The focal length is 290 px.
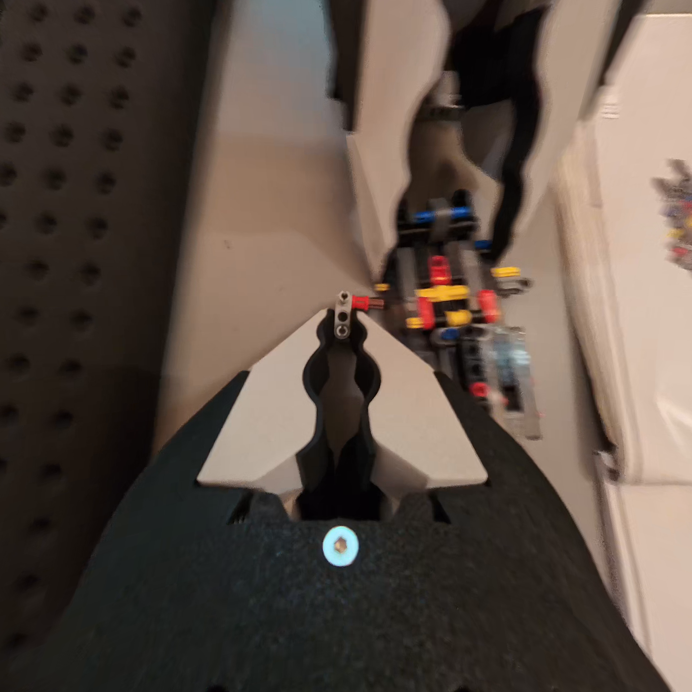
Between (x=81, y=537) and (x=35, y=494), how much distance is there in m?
0.03

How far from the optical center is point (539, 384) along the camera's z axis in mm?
153

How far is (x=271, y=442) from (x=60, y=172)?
168mm

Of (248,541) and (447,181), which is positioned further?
(447,181)

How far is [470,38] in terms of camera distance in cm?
12.3

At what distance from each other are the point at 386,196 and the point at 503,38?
2.89 inches

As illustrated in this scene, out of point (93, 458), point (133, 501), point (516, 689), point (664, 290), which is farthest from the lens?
point (664, 290)

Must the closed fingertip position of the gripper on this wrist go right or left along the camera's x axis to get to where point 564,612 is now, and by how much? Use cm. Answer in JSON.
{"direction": "right", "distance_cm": 3.3}

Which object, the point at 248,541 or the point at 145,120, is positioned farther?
the point at 145,120

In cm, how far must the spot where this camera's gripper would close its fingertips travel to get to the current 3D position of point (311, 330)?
4.0

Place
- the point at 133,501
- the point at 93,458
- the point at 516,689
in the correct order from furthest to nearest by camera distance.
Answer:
1. the point at 93,458
2. the point at 133,501
3. the point at 516,689

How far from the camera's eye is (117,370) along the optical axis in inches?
5.09

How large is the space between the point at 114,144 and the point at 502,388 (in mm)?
219

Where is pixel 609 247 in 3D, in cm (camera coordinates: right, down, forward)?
(14.4, -5.4, 15.9)

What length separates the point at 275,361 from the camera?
0.328 feet

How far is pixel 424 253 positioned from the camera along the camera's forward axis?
148 mm

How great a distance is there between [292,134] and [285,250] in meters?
0.07

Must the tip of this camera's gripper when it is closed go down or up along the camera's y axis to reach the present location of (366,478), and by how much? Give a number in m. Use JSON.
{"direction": "down", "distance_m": 0.080}

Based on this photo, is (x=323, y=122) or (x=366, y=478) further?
(x=323, y=122)

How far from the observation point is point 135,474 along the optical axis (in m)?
0.13

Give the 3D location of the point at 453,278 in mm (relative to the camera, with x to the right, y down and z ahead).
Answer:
(53, -34, 144)

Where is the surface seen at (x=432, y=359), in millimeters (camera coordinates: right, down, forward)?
(42, 7, 141)

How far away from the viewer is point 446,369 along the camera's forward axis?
13.9 cm

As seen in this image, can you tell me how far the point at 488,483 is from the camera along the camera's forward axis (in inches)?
2.50

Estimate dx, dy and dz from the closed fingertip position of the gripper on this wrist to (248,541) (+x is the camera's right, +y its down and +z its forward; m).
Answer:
(-0.016, 0.049, -0.102)

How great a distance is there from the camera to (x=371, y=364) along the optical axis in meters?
0.10

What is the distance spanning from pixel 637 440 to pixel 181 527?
0.19 meters
